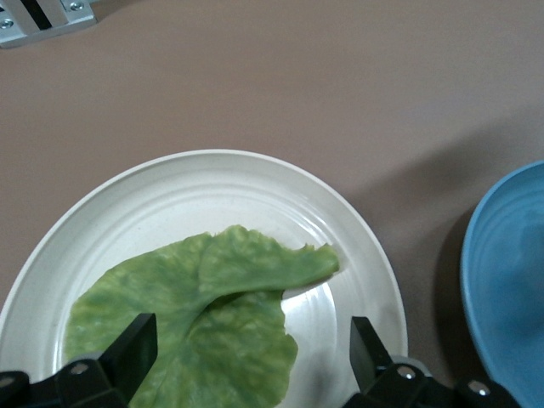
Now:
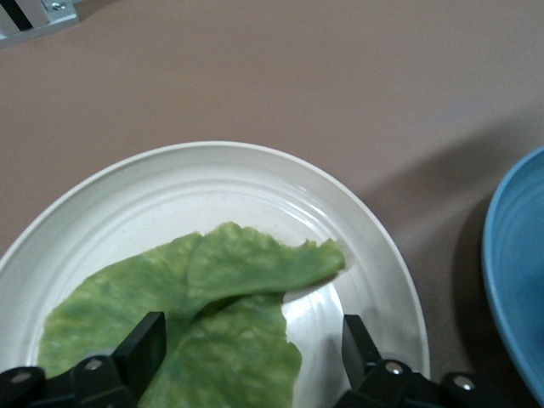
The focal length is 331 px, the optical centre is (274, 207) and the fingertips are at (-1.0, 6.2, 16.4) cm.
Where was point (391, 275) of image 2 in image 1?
[379, 279]
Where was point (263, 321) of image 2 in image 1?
[265, 314]
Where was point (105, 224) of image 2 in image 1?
[123, 222]
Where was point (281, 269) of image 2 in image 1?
[282, 270]
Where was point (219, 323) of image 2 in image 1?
[225, 315]
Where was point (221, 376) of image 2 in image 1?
[226, 361]
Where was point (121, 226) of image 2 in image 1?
[137, 224]
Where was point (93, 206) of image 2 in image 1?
[113, 205]
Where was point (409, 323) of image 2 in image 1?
[392, 321]
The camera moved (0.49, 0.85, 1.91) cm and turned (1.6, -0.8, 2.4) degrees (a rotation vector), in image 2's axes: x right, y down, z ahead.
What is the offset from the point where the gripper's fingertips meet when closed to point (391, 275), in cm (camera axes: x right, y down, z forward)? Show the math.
Match in image 1: (379, 279)
Lens distortion: small
Without the rotation = (379, 279) rotated by (-1.6, 0.8, -2.4) degrees = (388, 284)
Shift in y = 284 - 275 = 9 px, too small to triangulate
Depth by eye ≈ 16.2 cm
Right of the camera = (x - centre x) · depth / focal length = (391 - 274) · 16.2 / 331 = 5.7 cm
Down from the camera = (y - centre y) · depth / focal length = (275 - 207) · 16.2 / 331 = 3.3 cm
From the fingertips = (right, down, depth) - fingertips = (5.7, 3.3, 16.2) - (-1.0, 6.2, 16.4) = (6.7, -2.9, -0.2) cm
Is that point where the fingertips would close? no
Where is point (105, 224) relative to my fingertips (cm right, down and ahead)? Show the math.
Match in image 1: (123, 222)
Lens distortion: small
Without the rotation = (123, 222) rotated by (-1.6, 0.8, -2.4) degrees = (129, 237)
Shift in x = 129 - 105 = 24 px
Pixels from centre = 129 - 274 = -145 px
Depth = (focal length · move right - pixels from centre · move ahead) / shift = (331 · 0.49 - (-145) · 1.91) / 24 = (162.19 - (-276.95)) / 24 = 439.14 / 24 = 18.3 cm
Right of the camera = (x - centre x) · depth / focal length = (105 - 274) · 18.3 / 331 = -9.3 cm
Down from the camera = (y - centre y) · depth / focal length = (224 - 207) · 18.3 / 331 = 0.9 cm
From the fingertips = (right, down, depth) - fingertips = (-9.3, 0.9, 18.3) - (-1.0, 6.2, 16.4) = (-8.3, -5.3, 1.9) cm
Is that point where the fingertips would close? no
